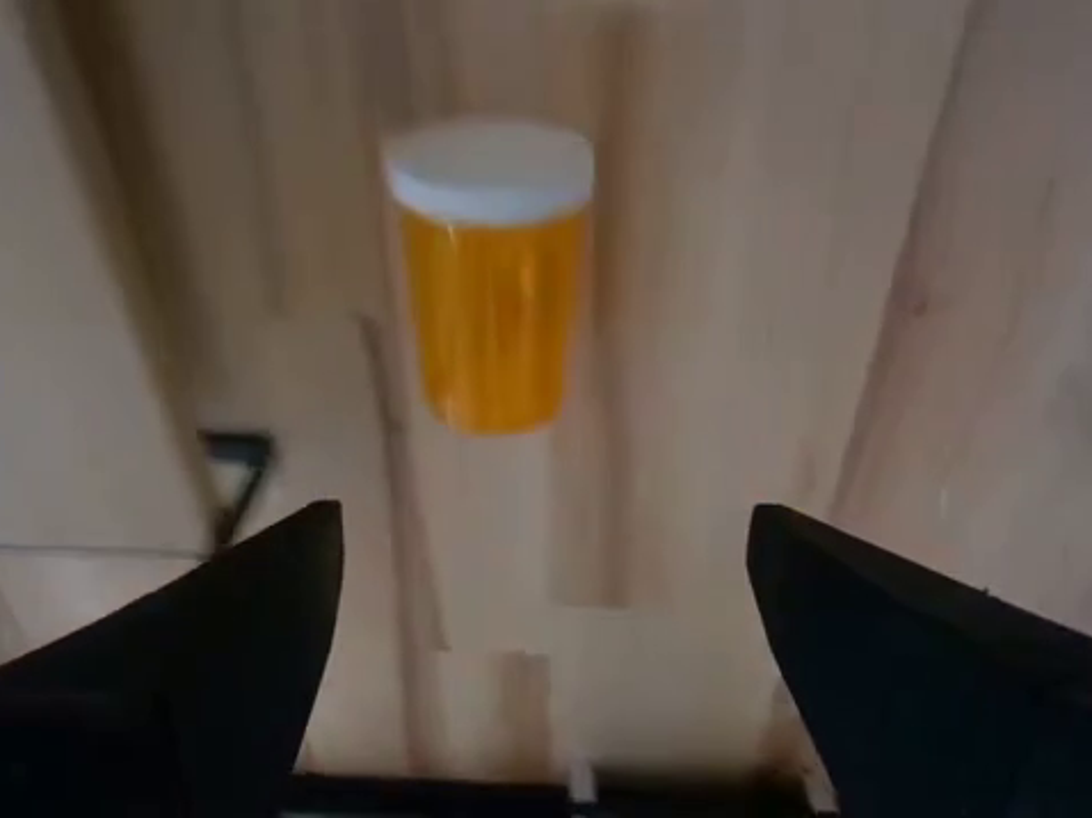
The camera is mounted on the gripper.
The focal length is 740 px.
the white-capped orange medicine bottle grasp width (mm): 38
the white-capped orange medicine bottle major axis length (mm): 77
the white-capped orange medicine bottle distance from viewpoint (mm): 157
